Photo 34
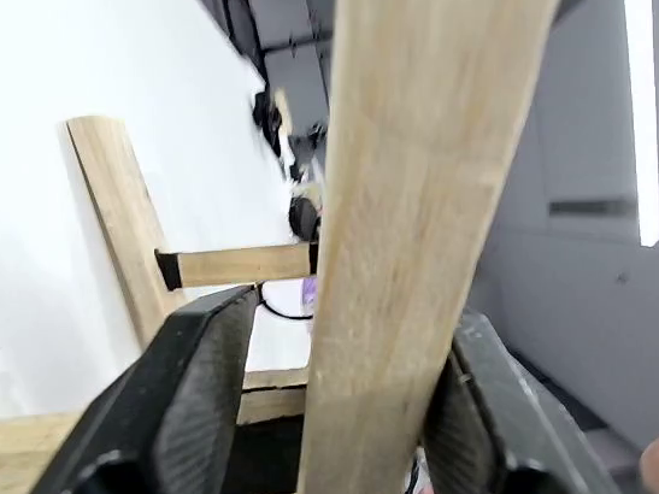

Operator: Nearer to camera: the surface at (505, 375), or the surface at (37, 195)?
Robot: The surface at (505, 375)
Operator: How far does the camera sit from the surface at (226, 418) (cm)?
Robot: 7.3 centimetres
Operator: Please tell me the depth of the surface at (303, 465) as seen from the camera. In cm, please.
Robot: 7.2 centimetres
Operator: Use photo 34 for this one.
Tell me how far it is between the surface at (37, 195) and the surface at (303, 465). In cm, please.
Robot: 22.6 centimetres
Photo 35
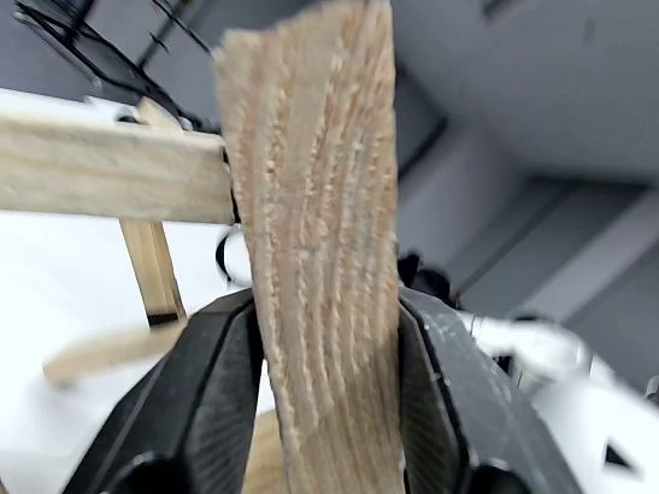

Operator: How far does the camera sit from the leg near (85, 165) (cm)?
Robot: 9.2 centimetres
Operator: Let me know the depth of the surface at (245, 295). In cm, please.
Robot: 8.8 centimetres
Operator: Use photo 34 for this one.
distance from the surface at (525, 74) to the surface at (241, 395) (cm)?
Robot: 8.1 centimetres
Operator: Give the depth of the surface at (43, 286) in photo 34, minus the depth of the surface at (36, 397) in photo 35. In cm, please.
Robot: -6.5 centimetres
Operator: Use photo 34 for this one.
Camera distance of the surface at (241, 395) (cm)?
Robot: 8.3 centimetres
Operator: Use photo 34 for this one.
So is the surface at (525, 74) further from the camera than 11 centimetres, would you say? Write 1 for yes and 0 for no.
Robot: 0
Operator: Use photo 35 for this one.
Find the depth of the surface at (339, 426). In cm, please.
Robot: 7.9 centimetres
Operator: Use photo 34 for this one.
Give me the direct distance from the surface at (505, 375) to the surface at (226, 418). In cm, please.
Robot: 5.5 centimetres
